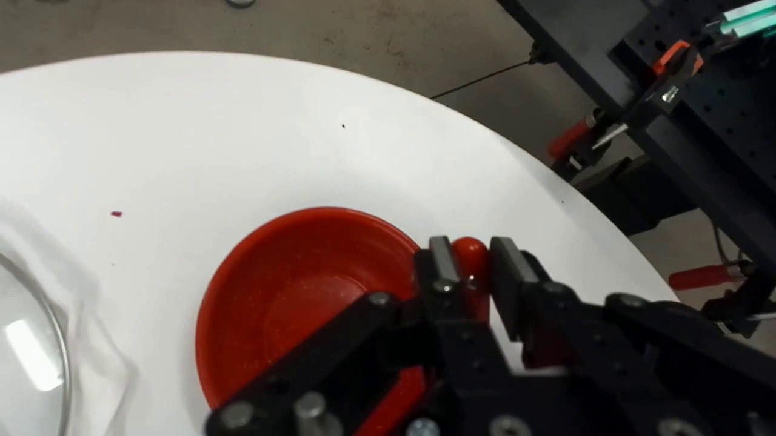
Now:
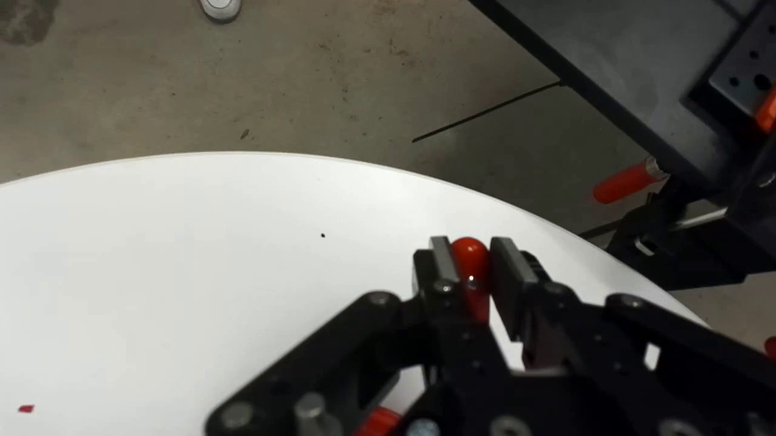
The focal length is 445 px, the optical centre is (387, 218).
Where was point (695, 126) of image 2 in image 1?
[614, 71]
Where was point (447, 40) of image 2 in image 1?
[440, 48]
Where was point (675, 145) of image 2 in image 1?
[599, 81]
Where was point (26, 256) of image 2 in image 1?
[126, 113]
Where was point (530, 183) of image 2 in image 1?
hidden
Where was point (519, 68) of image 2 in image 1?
[501, 79]
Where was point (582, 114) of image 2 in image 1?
[553, 126]
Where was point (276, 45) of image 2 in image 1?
[285, 33]
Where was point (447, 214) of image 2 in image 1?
[437, 127]
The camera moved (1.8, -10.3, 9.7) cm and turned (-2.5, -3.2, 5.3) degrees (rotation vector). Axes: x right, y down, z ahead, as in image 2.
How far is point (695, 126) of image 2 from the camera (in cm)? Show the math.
Same point in image 1: (614, 71)
Lens distortion: small
With the camera's turn undone = (614, 71) rotated by (2.5, 3.2, -5.3) degrees = (634, 22)
Shift in y = 22 - 126 = -104 px
Pixels from centre = 22 - 218 = -196 px
Depth = (focal length * move down - pixels from centre * move ahead) / shift = (445 * (-10.3) - (-196) * 9.7) / (-104) = (-4583.5 - (-1901.2)) / (-104) = -2682.3 / (-104) = 25.8 cm
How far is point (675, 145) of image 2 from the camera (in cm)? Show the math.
Same point in image 1: (599, 81)
Lens distortion: small
With the camera's turn undone = (599, 81) rotated by (2.5, 3.2, -5.3) degrees = (619, 34)
Shift in y = 34 - 145 = -111 px
Pixels from centre = 34 - 218 = -184 px
Depth = (focal length * move down - pixels from centre * move ahead) / shift = (445 * (-10.3) - (-184) * 9.7) / (-111) = (-4583.5 - (-1784.8)) / (-111) = -2798.7 / (-111) = 25.2 cm
